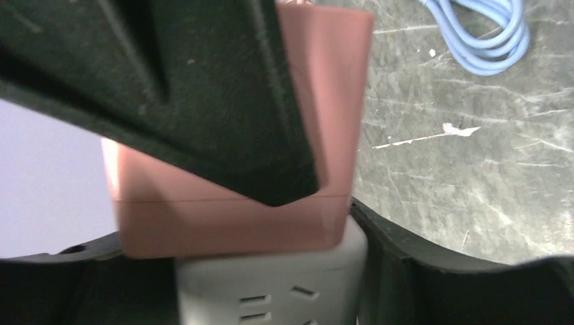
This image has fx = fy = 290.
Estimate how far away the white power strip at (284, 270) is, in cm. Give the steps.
Real span ~ 5.2 cm
Endpoints: (176, 270), (362, 270)
Span in the image = 362 - 176 = 186 px
Distance from the camera = focal length * real span / span in the image = 290 * 5.2 / 186 = 8.1 cm
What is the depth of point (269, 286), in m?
0.079
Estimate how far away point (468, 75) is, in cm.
27.3
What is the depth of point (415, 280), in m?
0.065
